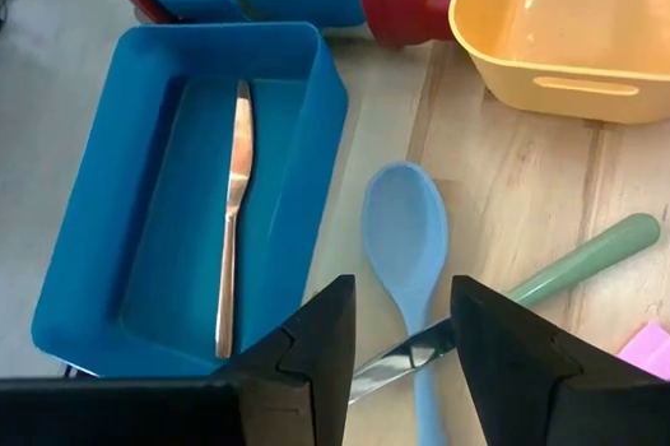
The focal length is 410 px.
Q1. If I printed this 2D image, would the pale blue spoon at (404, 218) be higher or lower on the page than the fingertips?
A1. The pale blue spoon at (404, 218) is higher in the 2D image.

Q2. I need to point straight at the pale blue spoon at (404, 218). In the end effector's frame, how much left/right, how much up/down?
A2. It's 1.4 cm right and 3.6 cm down in the gripper's frame.

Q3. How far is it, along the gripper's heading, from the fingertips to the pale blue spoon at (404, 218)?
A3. 15.9 cm or so.

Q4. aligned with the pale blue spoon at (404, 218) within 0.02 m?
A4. No

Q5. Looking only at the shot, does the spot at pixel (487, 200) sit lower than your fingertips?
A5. No.

